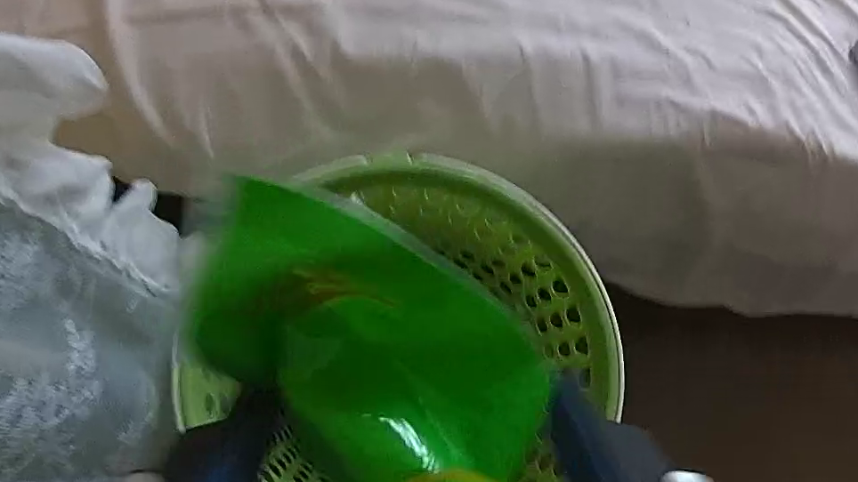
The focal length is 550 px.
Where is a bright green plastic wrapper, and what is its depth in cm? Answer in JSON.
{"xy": [413, 387], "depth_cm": 9.7}
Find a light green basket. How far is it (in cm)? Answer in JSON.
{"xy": [482, 222], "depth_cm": 36.4}
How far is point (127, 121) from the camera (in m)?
0.370
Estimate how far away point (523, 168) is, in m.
0.392
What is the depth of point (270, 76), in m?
0.377
